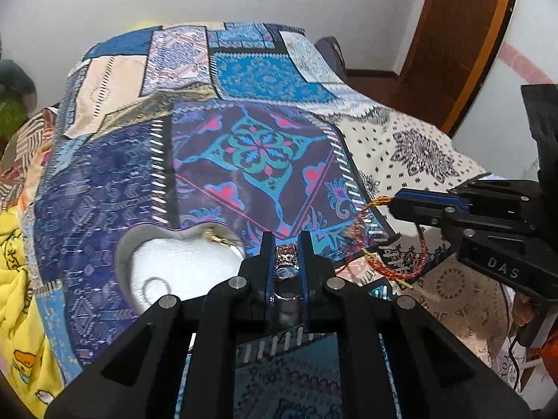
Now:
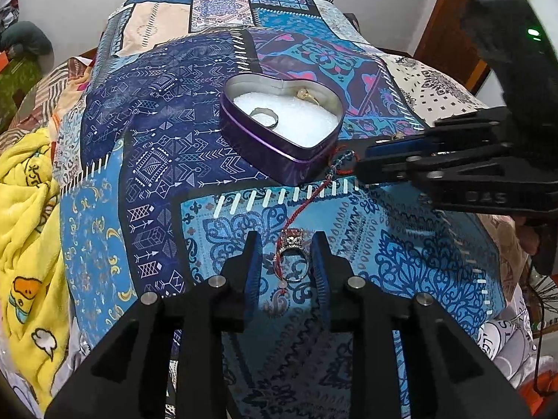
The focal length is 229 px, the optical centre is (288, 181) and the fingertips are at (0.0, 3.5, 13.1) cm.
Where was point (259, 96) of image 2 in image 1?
[160, 246]
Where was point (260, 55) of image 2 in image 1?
[177, 163]
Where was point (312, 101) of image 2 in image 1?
[220, 241]
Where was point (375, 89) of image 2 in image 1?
[321, 185]
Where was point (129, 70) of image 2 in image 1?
[60, 185]
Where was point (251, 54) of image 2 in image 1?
[169, 160]
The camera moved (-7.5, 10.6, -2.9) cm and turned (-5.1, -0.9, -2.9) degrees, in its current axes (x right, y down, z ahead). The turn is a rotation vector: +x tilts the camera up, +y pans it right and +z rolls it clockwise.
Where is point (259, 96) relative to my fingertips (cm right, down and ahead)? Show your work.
Match in image 1: (160, 246)
Lens distortion: too large to triangulate
Depth ≈ 18.5 cm
Right of the camera ≈ -2.5 cm
Down from the camera ≈ -7.3 cm
Offset = (right, down, depth) − fingertips = (-2.5, -7.3, 18.5) − (0.0, 3.5, 13.1) = (-2.5, -10.8, 5.4) cm
If I closed now, would that point be between the fingertips? no
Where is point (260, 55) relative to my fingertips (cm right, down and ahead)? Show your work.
Match in image 1: (177, 163)
Lens distortion: too large to triangulate
Depth ≈ 24.1 cm
Right of the camera ≈ -3.2 cm
Down from the camera ≈ -14.9 cm
Offset = (right, down, depth) − fingertips = (-3.2, -14.9, 24.1) − (0.0, 3.5, 13.1) = (-3.2, -18.4, 11.0) cm
If I closed now, would that point be between the fingertips? no
